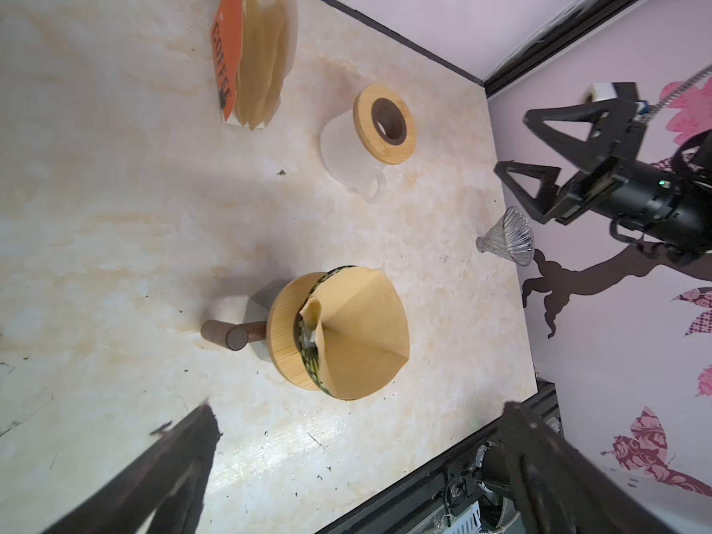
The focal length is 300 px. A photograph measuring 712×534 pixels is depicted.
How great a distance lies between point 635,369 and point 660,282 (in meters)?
0.170

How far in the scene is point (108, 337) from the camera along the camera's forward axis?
0.274 metres

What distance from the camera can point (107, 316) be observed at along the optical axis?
0.276 metres

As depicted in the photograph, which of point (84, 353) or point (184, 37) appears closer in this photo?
point (84, 353)

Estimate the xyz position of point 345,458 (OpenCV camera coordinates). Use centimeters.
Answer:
(-1.3, 22.9, 39.3)

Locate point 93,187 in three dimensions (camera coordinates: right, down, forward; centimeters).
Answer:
(-24.8, -7.0, 28.0)

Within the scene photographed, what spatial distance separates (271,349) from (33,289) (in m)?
0.204

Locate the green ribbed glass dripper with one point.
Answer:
(313, 365)

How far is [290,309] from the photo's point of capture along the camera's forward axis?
0.868 feet

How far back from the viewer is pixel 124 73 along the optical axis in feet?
1.001

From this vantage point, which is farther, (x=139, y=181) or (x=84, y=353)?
(x=139, y=181)

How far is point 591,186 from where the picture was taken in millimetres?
293

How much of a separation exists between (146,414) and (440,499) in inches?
16.75

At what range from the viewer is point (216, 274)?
333 mm

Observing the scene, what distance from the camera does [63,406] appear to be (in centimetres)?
25.3

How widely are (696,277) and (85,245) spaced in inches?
35.00

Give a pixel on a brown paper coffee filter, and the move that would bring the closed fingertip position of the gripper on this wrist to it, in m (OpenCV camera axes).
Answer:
(364, 331), offset (0.008, 0.007, 0.178)

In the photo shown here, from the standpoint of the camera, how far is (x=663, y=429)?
22.68 inches

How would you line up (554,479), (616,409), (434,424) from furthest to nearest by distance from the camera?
1. (616,409)
2. (434,424)
3. (554,479)
